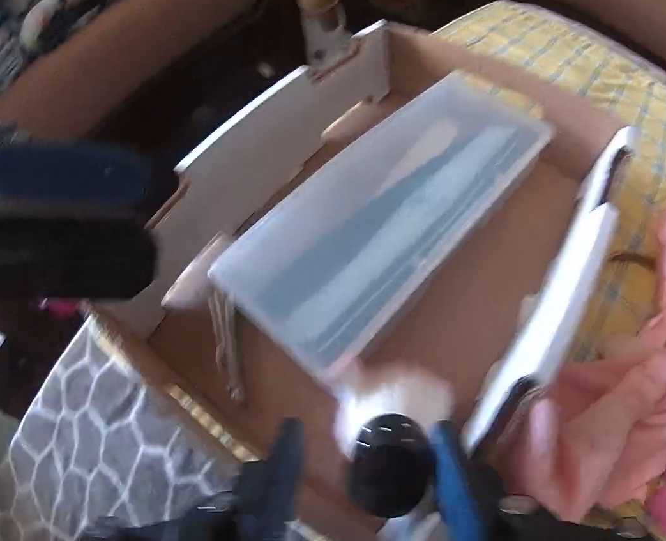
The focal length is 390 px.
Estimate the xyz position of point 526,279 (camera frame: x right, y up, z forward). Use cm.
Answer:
(10.1, -0.2, 18.9)

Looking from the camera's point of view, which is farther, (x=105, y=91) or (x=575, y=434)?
(x=105, y=91)

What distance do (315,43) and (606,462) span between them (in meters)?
1.071

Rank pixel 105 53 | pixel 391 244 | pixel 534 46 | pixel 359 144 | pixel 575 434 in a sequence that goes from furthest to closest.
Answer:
pixel 105 53, pixel 534 46, pixel 359 144, pixel 391 244, pixel 575 434

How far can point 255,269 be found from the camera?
0.543ft

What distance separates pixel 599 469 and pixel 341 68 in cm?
24.8

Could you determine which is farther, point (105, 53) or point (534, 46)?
point (105, 53)

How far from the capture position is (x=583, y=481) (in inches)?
4.34

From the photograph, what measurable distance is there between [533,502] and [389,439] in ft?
0.152

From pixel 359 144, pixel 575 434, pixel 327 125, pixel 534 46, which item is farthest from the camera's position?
pixel 534 46

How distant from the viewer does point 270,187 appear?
22.8cm

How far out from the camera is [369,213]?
17.8 cm

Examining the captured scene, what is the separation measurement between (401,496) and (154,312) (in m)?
0.156

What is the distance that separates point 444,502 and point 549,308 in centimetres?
9.3

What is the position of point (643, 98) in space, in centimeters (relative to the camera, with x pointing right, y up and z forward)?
(29.8, 18.8, 27.3)

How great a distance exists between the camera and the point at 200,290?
208 mm

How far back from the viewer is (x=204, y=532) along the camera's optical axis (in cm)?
6.1

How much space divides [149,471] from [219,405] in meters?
0.055

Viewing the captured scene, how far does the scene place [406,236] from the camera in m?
0.171

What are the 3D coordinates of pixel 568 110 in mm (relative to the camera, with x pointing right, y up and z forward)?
(134, 100, 188)

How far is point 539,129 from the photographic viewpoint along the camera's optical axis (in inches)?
7.84

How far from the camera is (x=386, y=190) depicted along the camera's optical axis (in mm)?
184

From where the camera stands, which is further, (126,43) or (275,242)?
(126,43)
